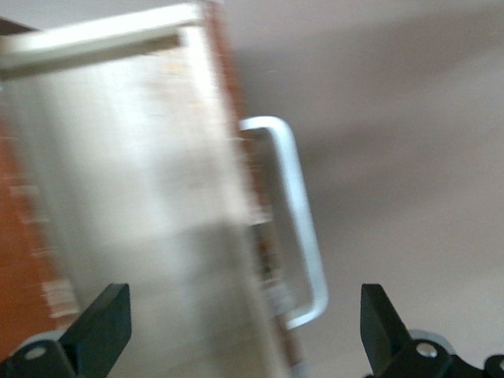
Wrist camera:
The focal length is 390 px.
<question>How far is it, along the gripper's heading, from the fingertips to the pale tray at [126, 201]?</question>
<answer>approx. 13.2cm</answer>
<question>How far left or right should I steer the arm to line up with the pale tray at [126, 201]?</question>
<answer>9.9cm left</answer>
